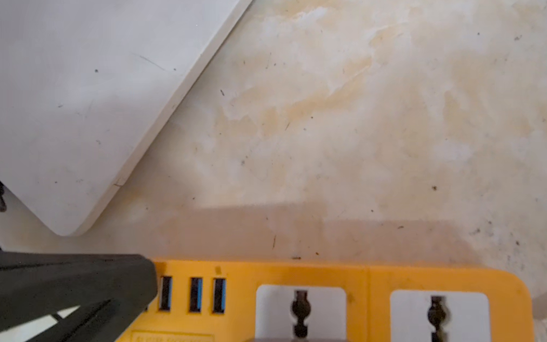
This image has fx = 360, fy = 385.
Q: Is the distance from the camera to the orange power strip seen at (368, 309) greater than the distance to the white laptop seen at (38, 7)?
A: No
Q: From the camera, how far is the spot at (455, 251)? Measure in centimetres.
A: 15.5 centimetres
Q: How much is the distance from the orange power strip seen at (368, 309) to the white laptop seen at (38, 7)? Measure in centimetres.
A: 21.3 centimetres
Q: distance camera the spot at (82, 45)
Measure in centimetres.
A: 19.0 centimetres
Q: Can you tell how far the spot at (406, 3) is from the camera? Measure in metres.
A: 0.179 metres
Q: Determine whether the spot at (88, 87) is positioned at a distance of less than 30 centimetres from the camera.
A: Yes
